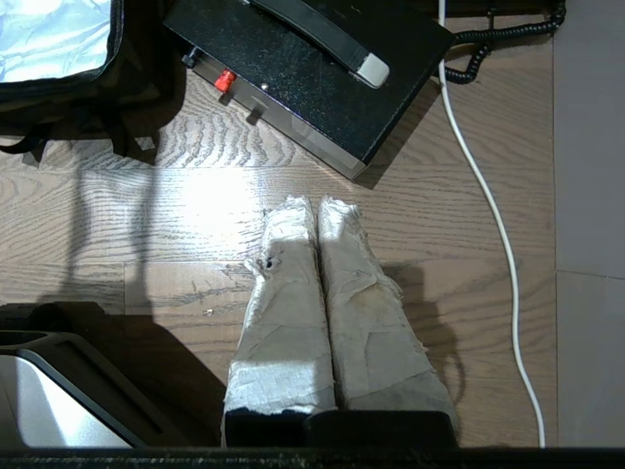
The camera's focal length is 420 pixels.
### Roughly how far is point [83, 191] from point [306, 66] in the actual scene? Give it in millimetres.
359

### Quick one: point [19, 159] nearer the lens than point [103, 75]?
No

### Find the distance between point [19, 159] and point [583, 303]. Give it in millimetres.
768

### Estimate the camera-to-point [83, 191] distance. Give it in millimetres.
564

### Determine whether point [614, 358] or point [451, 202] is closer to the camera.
point [614, 358]

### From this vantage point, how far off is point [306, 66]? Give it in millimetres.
430

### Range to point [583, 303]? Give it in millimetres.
539

